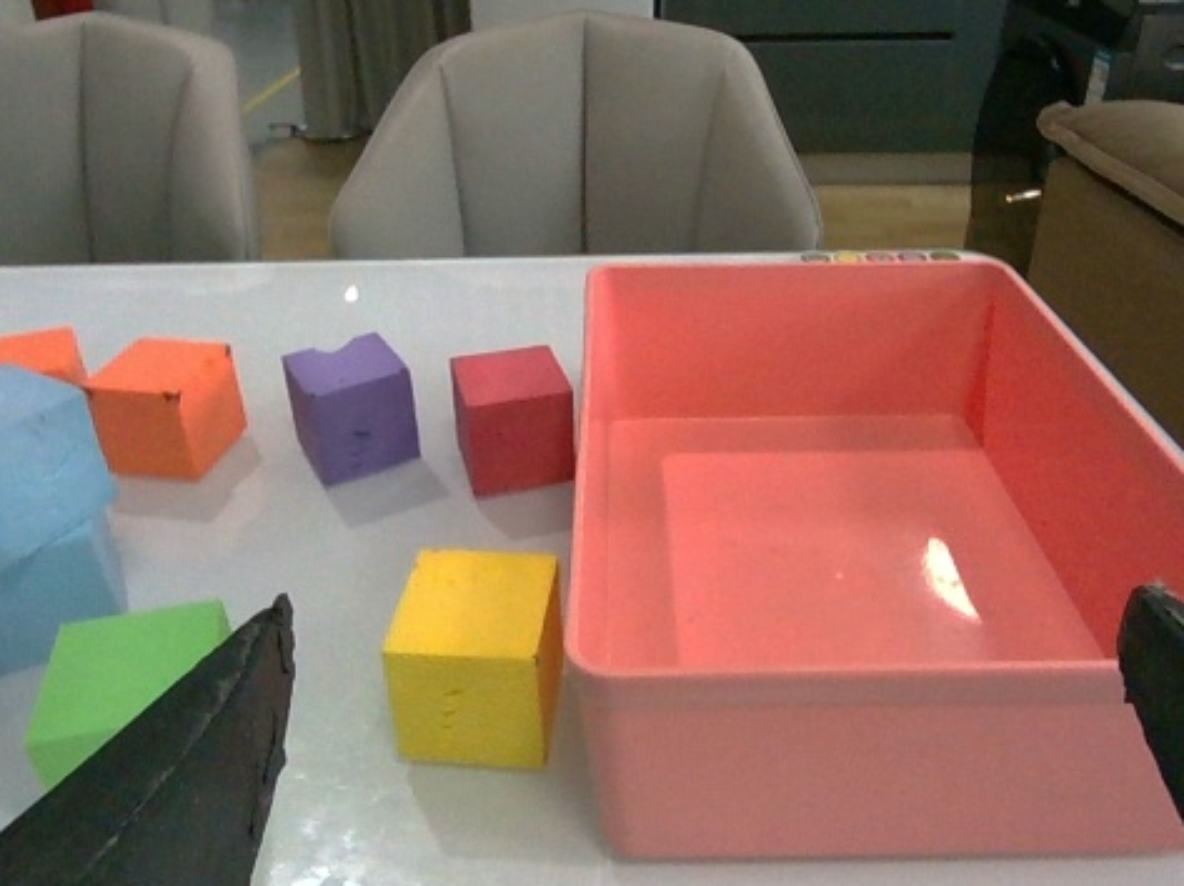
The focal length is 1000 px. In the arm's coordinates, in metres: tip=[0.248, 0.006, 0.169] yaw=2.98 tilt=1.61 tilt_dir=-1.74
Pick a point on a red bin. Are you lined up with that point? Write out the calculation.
Red bin: pixel (909, 724)
Where the gripper would land if lowered vertically: below the picture
Gap right in the picture ≈ 0.090 m
Gap up in the picture ≈ 0.154 m
Picture right, in the arm's axes = (cos(yaw), sin(yaw)) = (cos(2.98), sin(2.98)) = (-0.987, 0.161)
Picture up, in the arm's axes = (-sin(yaw), cos(yaw)) = (-0.161, -0.987)
Move = gap right * picture right + gap up * picture up = 0.090 * (-0.987, 0.161) + 0.154 * (-0.161, -0.987) = (-0.114, -0.138) m
Goal = tip + move = (0.248, 0.006) + (-0.114, -0.138) = (0.134, -0.132) m
Distance to move = sqrt((-0.114)^2 + (-0.138)^2) = 0.179 m
Lined up (within 0.02 m)? 0.179 >= 0.02, so no
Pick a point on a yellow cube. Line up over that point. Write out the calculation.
Yellow cube: pixel (476, 651)
Where the gripper would land if lowered vertically: below the picture
Gap right in the picture ≈ -0.054 m
Gap up in the picture ≈ 0.208 m
Picture right, in the arm's axes = (cos(yaw), sin(yaw)) = (cos(2.98), sin(2.98)) = (-0.987, 0.161)
Picture up, in the arm's axes = (-sin(yaw), cos(yaw)) = (-0.161, -0.987)
Move = gap right * picture right + gap up * picture up = -0.054 * (-0.987, 0.161) + 0.208 * (-0.161, -0.987) = (0.020, -0.214) m
Goal = tip + move = (0.248, 0.006) + (0.020, -0.214) = (0.268, -0.208) m
Distance to move = sqrt(0.020^2 + (-0.214)^2) = 0.215 m
Lined up to begin with (within 0.02 m)? 0.215 >= 0.02, so no
